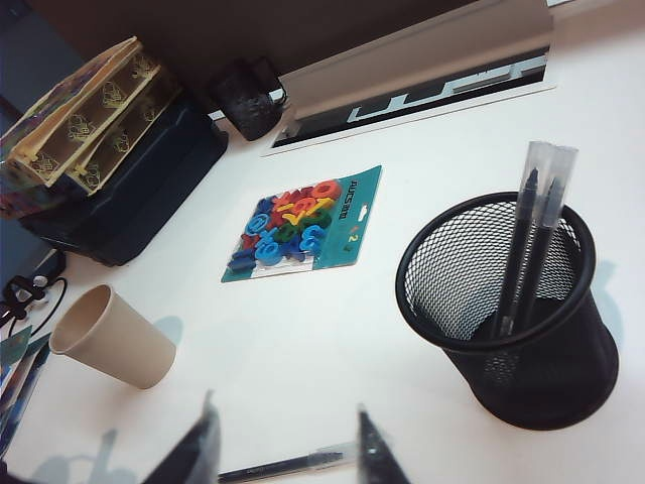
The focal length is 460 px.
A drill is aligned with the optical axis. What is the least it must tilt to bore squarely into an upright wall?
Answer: 36°
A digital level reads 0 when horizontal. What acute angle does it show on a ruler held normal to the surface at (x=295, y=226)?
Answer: 89°
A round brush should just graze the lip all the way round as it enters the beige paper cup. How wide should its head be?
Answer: 2.8 inches
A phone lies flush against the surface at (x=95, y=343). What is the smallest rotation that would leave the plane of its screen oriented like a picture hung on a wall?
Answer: 8°
